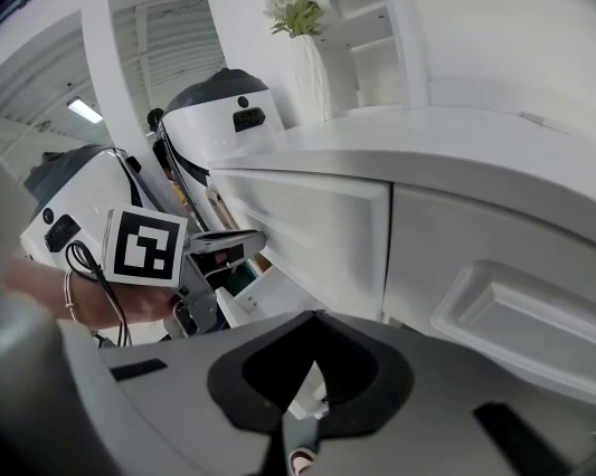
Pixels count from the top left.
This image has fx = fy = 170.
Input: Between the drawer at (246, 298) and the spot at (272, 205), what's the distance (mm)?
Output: 406
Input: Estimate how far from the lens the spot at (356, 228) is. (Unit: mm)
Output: 102
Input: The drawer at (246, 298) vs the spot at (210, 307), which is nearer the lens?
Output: spot at (210, 307)
